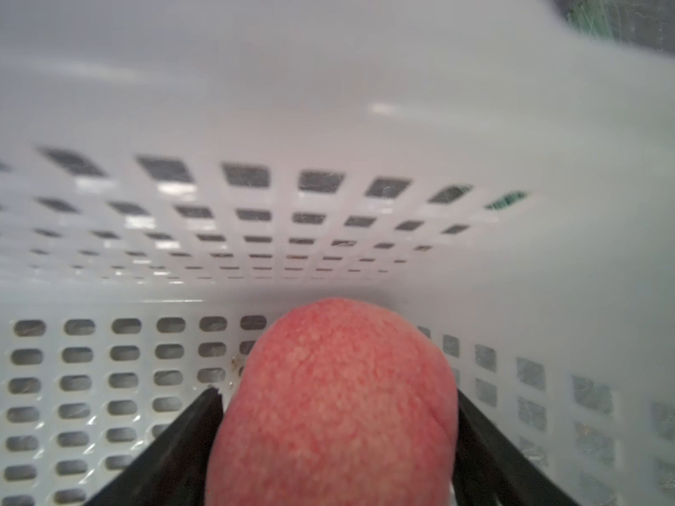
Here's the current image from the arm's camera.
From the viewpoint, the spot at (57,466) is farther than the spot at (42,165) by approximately 6.5 cm.
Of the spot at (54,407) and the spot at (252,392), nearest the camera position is the spot at (252,392).
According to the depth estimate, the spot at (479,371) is 9.7 cm from the camera.
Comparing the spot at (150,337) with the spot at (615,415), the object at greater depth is the spot at (150,337).
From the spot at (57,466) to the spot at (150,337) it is 5.2 cm.
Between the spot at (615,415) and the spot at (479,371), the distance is 3.5 cm.
